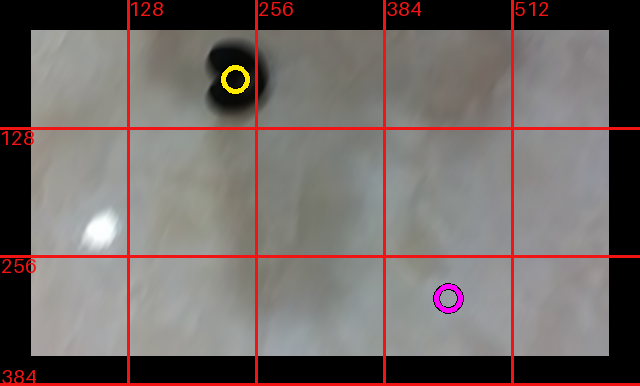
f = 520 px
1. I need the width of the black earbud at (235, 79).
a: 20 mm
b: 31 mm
a
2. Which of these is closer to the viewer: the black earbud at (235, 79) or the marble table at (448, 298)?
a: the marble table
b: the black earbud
a
